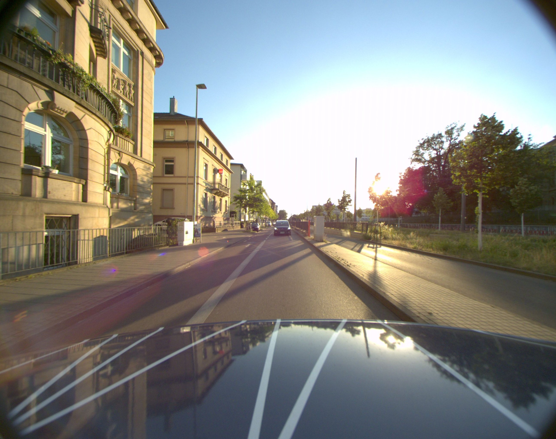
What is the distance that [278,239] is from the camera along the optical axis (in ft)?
56.4

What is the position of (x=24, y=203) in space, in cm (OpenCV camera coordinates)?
(-711, -49, 545)

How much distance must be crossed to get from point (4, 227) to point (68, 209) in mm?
1501

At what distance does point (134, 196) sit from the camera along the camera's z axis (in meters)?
12.6

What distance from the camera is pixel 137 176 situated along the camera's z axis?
42.0 feet

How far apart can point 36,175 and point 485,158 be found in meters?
16.8

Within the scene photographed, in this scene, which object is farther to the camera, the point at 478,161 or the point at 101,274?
the point at 478,161

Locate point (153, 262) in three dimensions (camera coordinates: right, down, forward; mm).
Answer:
(-4707, 1529, 7346)

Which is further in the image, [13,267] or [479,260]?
[479,260]

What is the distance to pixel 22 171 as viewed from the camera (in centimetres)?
571

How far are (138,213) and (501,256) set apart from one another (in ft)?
64.2

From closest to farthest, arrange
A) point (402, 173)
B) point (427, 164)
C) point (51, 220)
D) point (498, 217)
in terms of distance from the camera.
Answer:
point (51, 220)
point (498, 217)
point (427, 164)
point (402, 173)

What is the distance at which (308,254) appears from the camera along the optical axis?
9377mm

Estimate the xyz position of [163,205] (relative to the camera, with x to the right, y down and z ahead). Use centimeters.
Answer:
(-1309, -181, 2204)

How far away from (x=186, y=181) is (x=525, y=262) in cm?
2498

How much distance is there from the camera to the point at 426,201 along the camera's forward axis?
4752 cm

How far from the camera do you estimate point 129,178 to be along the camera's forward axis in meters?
12.5

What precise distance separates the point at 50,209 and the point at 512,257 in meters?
16.8

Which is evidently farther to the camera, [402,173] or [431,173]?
[402,173]

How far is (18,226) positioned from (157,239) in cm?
671

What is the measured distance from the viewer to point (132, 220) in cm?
1236

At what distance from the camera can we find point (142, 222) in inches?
521

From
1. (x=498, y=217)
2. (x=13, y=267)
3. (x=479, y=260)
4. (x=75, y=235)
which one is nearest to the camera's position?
(x=13, y=267)
